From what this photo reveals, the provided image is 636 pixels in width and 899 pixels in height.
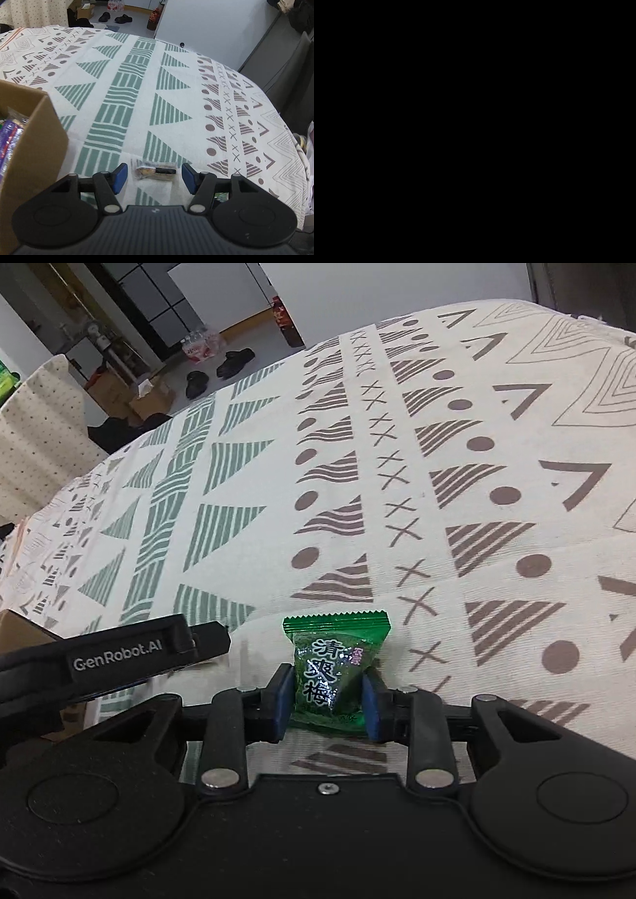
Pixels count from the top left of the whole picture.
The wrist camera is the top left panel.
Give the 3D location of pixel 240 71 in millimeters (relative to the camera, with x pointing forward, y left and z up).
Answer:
(1227, -889, 616)

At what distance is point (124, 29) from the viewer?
4.241ft

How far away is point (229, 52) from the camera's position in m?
1.13

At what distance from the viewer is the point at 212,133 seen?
0.24 metres

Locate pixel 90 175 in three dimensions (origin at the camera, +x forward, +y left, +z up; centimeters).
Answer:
(16.0, 7.9, -5.5)

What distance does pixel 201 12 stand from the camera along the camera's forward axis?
87.1cm

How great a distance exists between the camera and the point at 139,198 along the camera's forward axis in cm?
16.0

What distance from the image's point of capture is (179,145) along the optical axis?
21.4cm

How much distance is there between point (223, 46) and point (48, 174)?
149.4cm

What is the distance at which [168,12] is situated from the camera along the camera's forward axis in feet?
3.06

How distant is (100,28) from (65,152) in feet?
5.29

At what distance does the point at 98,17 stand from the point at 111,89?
1.92 metres

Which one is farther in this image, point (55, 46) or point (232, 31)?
point (232, 31)

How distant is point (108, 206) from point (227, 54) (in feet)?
5.02

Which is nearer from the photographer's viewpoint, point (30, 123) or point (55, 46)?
point (30, 123)

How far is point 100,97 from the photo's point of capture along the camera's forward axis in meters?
0.23

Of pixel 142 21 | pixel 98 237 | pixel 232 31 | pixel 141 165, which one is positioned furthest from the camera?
pixel 142 21
